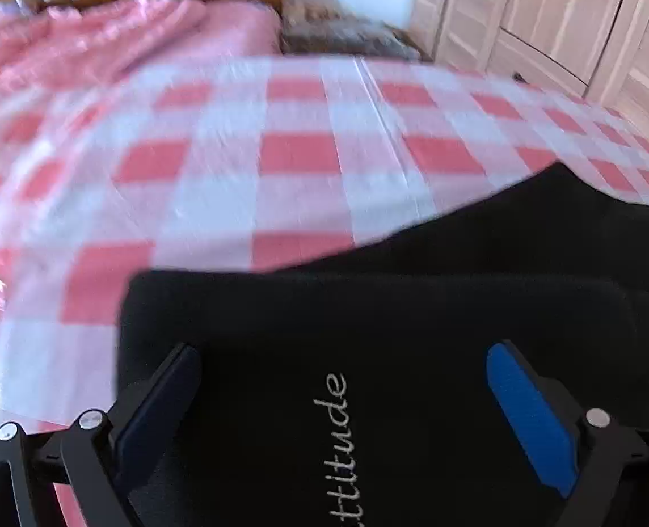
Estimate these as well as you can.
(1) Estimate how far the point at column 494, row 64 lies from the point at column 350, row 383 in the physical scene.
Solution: about 108.0cm
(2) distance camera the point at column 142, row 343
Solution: about 11.9cm
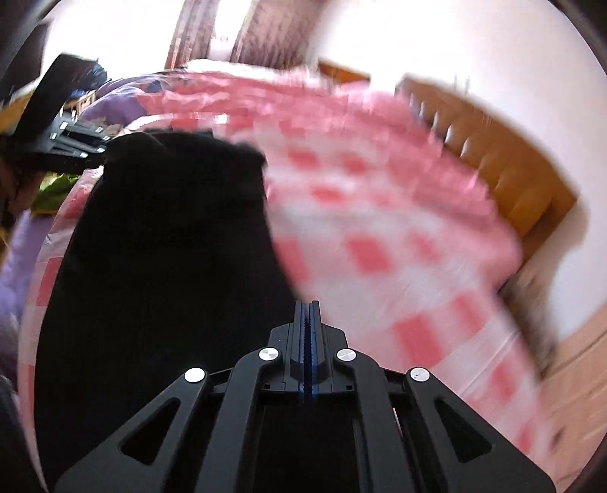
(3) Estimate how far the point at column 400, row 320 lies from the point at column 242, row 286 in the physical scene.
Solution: about 15.2cm
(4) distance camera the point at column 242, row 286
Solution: about 17.6cm
